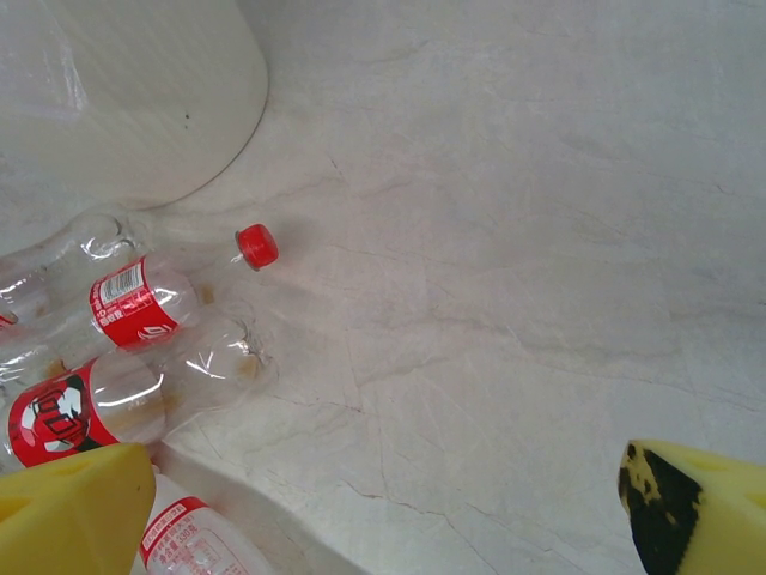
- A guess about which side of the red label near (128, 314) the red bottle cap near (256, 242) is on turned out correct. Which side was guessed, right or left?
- right
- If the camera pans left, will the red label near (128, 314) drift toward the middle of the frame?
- yes
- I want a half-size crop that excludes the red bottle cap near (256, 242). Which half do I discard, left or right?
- left
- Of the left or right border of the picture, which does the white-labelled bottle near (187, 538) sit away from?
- right
